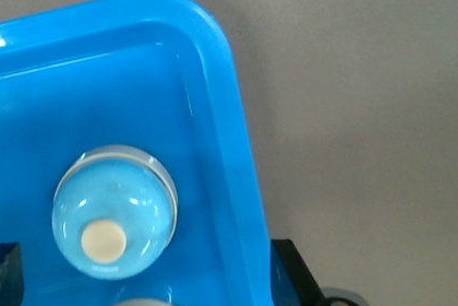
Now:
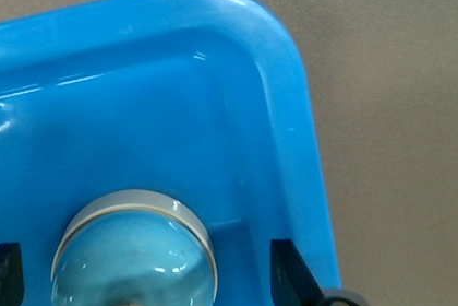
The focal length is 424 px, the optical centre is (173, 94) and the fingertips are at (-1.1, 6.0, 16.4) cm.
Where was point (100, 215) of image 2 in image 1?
[89, 161]
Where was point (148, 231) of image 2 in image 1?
[124, 172]
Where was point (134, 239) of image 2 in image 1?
[113, 177]
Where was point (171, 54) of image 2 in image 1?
[142, 42]
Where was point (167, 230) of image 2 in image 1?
[139, 173]
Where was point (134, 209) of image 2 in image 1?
[114, 156]
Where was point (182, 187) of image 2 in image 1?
[153, 144]
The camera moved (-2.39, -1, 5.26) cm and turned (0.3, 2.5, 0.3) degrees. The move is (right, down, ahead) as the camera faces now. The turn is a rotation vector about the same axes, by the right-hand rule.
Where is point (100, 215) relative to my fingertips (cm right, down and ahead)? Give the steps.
Match in image 1: (89, 161)
Lens distortion: small
Corrected for the turn = (89, 161) rotated by (-0.3, -2.5, -0.3) degrees = (70, 164)
Parallax in y = 164 − 215 = -51 px
Pixels from centre = 164 − 94 = 70 px
Depth = (focal length × move down − pixels from centre × move ahead) / parallax = (424 × (-1) − 70 × 5.26) / (-51) = (-424 − 368.2) / (-51) = -792.2 / (-51) = 15.5 cm
Right of the camera = (x − centre x) × depth / focal length = (100 − 173) × 15.5 / 424 = -2.7 cm
Down from the camera = (y − centre y) × depth / focal length = (215 − 94) × 15.5 / 424 = 4.4 cm
Offset = (right, down, depth) − fingertips = (-2.7, 4.4, 15.5) − (-1.1, 6.0, 16.4) = (-1.6, -1.6, -0.9) cm
Between the fingers? maybe
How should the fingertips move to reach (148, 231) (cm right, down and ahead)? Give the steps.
Match in image 1: (124, 172)
Lens distortion: small
Corrected for the turn = (124, 172) rotated by (-0.3, -2.5, -0.3) degrees = (106, 175)
Parallax in y = 175 − 231 = -56 px
Pixels from centre = 175 − 94 = 81 px
Depth = (focal length × move down − pixels from centre × move ahead) / parallax = (424 × (-1) − 81 × 5.26) / (-56) = (-424 − 426.06) / (-56) = -850.06 / (-56) = 15.2 cm
Right of the camera = (x − centre x) × depth / focal length = (148 − 173) × 15.2 / 424 = -0.9 cm
Down from the camera = (y − centre y) × depth / focal length = (231 − 94) × 15.2 / 424 = 4.9 cm
Offset = (right, down, depth) − fingertips = (-0.9, 4.9, 15.2) − (-1.1, 6.0, 16.4) = (0.2, -1.1, -1.2) cm
Between the fingers? maybe
